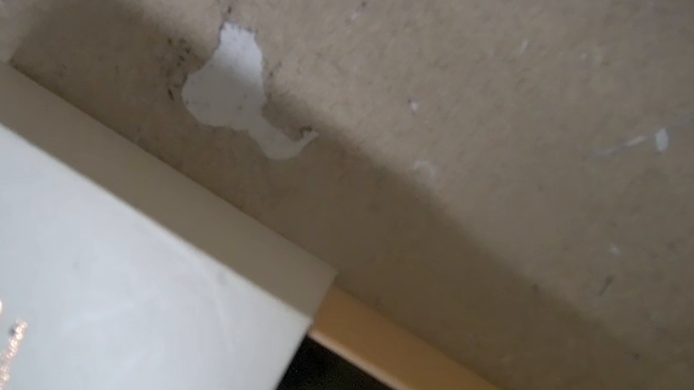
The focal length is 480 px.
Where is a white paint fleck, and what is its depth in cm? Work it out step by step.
Location: (224, 89)
Edge pixels: (211, 57), (276, 159)
Span in pixels = sqrt((276 - 211)^2 + (159 - 57)^2) = 121 px
True span ≈ 2.5 cm
Distance from the camera = focal length * true span / span in pixels = 480 * 2.5 / 121 = 9.9 cm
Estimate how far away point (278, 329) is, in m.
0.073
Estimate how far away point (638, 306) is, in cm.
9.7
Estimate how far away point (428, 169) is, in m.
0.100
